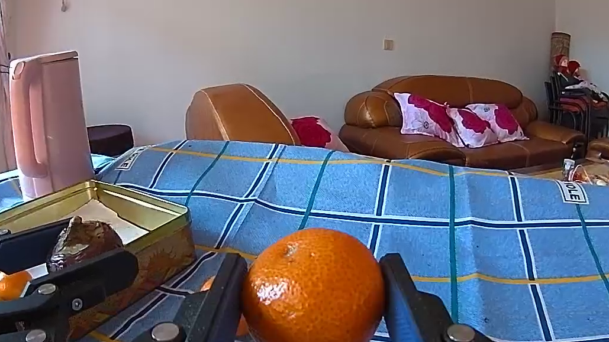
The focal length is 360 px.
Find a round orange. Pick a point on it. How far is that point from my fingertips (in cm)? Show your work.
Where the fingertips would meet: pixel (312, 268), depth ≈ 12.9 cm
Round orange: pixel (313, 291), depth ≈ 9.4 cm
Forward = object depth − fingertip depth = 9.4 − 12.9 = -3.5 cm
Right of the fingertips ≈ 0.0 cm
Down from the fingertips ≈ -0.3 cm
Distance = √(forward² + right² + down²) = √((-3.5)² + 0.0² + (-0.3)²) = 3.5 cm
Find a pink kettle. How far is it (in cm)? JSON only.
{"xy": [50, 136], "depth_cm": 43.2}
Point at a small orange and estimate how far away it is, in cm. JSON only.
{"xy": [7, 285], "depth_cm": 20.1}
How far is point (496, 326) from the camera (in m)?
0.226
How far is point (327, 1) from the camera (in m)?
2.610
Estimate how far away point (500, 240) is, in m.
0.323
